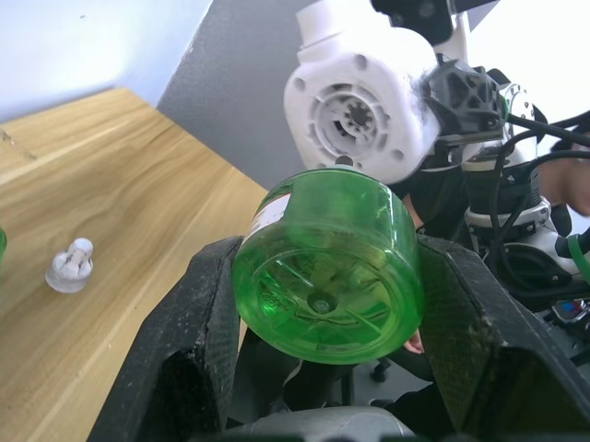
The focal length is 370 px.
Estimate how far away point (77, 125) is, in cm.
40.1
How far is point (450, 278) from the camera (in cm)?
7.1
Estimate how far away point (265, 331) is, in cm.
9.0
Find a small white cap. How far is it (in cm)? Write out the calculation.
Position in the image: (71, 267)
Opposite edges: (60, 292), (85, 238)
Size in the image = √((85 − 60)² + (292 − 238)²) = 60 px
Physical size ≈ 4.4 cm
Distance from the camera = focal length × physical size ÷ size in the image = 370 × 4.4 ÷ 60 = 27.1 cm
